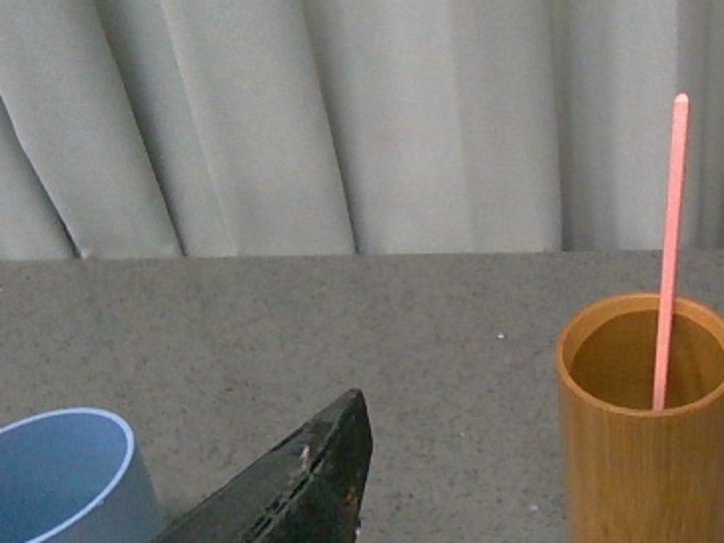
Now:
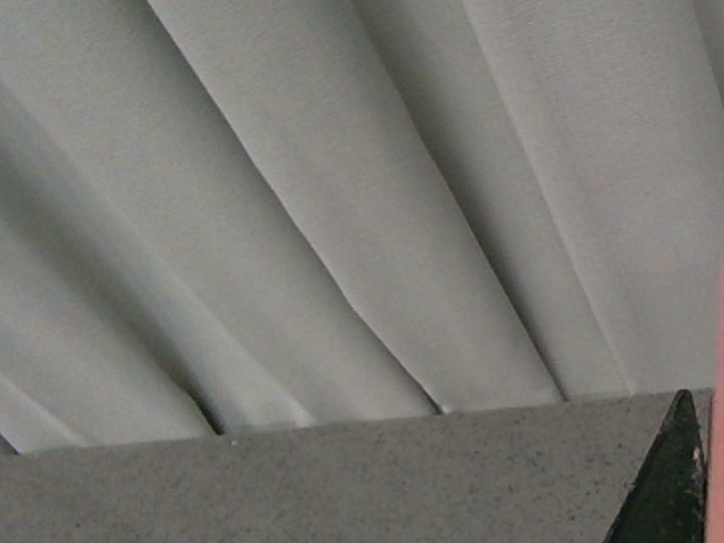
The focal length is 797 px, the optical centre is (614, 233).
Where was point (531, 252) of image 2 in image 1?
[173, 132]
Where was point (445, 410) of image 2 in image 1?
[83, 254]
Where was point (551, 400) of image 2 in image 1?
[173, 254]
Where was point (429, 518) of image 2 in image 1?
[49, 313]
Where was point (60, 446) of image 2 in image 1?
out of view
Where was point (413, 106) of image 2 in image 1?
[102, 9]
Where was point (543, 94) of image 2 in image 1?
[188, 9]
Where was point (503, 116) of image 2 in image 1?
[164, 26]
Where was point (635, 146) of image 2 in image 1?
[246, 57]
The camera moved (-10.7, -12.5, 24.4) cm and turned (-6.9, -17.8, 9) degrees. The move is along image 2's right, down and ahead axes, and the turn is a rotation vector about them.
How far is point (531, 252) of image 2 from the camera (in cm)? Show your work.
In image 1: (173, 132)
Lens distortion: small
Without the rotation = (173, 132) rotated by (6.9, 17.8, -9) degrees = (436, 95)
Parallax in y = 95 - 252 = -157 px
Pixels from centre = 95 - 233 = -138 px
Depth = (focal length · move down - pixels from centre · move ahead) / parallax = (797 · (-12.5) - (-138) · 24.4) / (-157) = (-9962.5 - (-3367.2)) / (-157) = -6595.3 / (-157) = 42.0 cm
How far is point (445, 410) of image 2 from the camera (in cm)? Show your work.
In image 1: (83, 254)
Lens distortion: too large to triangulate
Depth by eye ≈ 49.3 cm
